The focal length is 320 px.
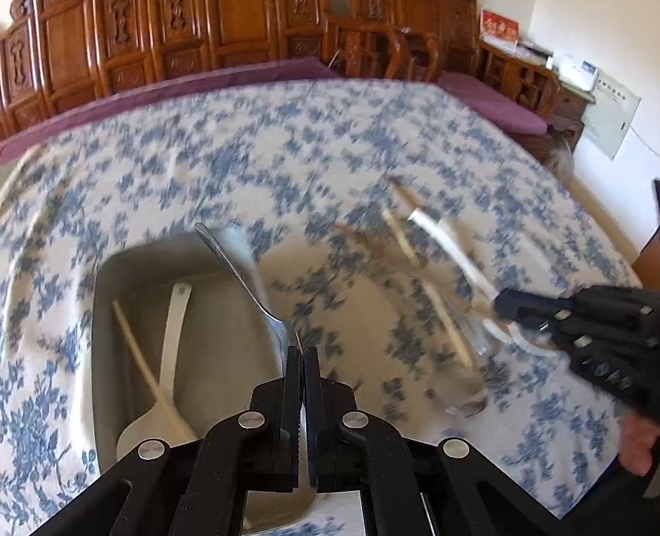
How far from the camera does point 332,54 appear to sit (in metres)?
1.047

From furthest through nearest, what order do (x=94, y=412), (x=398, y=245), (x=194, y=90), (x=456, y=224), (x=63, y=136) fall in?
(x=194, y=90) > (x=63, y=136) > (x=456, y=224) > (x=398, y=245) > (x=94, y=412)

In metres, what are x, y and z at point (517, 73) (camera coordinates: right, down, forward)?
(0.860, -0.870, 1.067)

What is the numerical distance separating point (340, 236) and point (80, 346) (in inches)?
10.39

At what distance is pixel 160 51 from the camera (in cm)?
87.6

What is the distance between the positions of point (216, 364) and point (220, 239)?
0.096 metres

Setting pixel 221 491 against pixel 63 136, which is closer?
pixel 221 491

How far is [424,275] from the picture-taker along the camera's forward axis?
0.967 feet

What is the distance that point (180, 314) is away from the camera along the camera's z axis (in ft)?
0.759

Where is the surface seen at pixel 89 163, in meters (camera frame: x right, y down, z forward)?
(-0.370, -0.168, 0.379)

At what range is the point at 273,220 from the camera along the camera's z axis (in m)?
0.321

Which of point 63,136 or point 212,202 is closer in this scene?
point 212,202

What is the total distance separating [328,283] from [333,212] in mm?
94

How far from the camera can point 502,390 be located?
225 mm

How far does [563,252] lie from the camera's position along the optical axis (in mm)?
346

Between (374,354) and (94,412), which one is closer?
(94,412)

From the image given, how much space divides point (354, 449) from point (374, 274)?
0.223 m

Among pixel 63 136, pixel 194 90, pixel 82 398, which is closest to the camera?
pixel 82 398

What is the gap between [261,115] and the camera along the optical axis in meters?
0.483

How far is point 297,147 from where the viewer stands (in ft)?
1.381

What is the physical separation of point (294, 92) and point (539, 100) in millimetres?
1181

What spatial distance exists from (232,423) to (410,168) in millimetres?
405

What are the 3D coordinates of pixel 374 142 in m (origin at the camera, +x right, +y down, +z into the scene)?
(0.069, -0.187, 0.451)
